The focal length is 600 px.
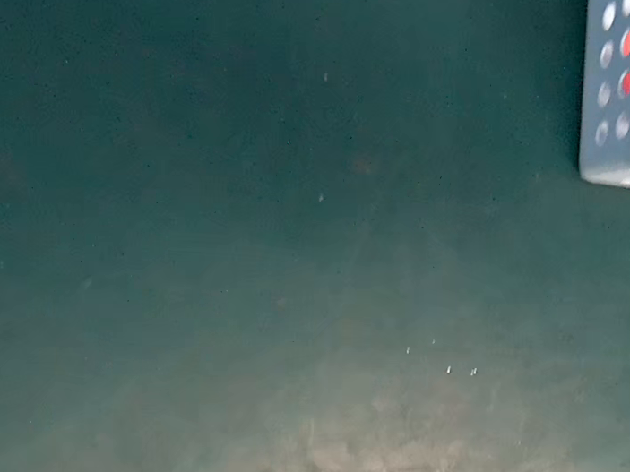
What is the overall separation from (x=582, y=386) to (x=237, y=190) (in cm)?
15.8

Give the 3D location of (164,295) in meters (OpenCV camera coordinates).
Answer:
(-0.046, 0.019, 0.228)

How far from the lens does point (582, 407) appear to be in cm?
24.0

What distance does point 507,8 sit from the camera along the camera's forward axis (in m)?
0.231

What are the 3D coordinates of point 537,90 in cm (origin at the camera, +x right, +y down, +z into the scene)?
(9.0, -5.6, 23.3)

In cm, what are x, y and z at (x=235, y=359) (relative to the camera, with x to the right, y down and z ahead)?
(-2.5, 4.0, 23.0)

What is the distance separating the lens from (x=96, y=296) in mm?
226

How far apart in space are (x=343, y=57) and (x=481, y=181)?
68 mm

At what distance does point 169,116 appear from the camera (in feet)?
0.739

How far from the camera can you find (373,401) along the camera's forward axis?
23.4cm

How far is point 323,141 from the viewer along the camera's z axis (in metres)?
0.229

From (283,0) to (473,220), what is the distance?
0.336ft

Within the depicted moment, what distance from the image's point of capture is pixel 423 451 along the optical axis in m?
0.236

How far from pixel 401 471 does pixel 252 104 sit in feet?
0.457

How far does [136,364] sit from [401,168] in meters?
0.108

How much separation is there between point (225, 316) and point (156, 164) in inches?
2.08

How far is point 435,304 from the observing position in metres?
0.234

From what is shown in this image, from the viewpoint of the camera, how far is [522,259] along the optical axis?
23.6 centimetres
